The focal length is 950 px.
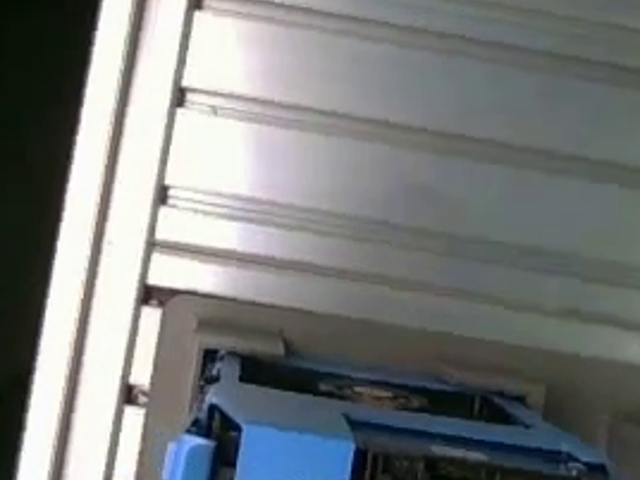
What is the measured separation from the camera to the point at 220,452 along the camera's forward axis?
8.65 inches

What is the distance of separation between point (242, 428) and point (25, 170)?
101.6 cm

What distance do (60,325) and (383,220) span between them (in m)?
0.134

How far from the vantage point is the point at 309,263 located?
376 millimetres

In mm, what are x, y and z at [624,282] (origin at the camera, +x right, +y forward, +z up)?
(122, 386, -17)

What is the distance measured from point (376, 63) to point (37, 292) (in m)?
0.887

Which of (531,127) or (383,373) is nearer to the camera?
(383,373)

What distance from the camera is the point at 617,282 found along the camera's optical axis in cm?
38.6

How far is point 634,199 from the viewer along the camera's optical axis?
0.385 meters

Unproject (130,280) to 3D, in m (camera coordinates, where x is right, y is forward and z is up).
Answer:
(-0.075, 0.369, -0.016)

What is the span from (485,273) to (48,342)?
0.574ft

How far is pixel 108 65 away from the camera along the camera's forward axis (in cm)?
36.7

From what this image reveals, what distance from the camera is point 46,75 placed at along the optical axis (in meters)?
1.165

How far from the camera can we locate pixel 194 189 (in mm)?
374

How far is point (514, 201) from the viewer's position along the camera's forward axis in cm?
38.2

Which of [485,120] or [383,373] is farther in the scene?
[485,120]

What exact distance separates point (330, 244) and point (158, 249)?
68 mm

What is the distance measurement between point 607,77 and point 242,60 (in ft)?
0.483

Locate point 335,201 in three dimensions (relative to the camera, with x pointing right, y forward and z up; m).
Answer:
(0.006, 0.376, 0.015)

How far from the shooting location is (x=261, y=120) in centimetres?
37.3
